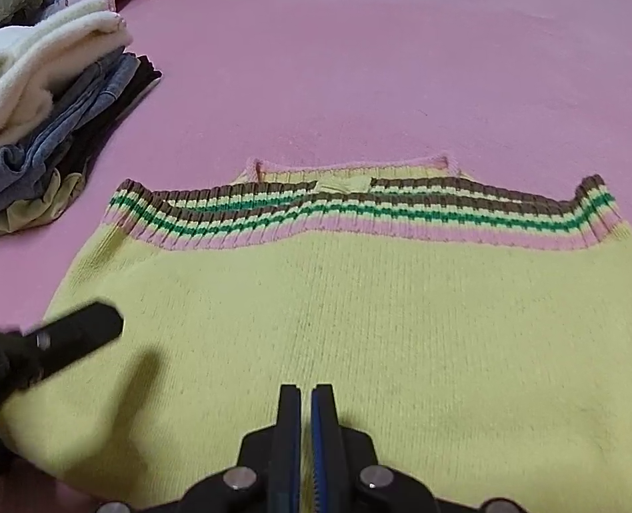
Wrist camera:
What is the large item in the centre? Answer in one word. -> Sweater
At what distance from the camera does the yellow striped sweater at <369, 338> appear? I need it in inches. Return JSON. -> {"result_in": 6}
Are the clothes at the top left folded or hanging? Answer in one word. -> Folded
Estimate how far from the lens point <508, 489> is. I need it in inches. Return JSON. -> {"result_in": 4}
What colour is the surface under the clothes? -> The surface is pink.
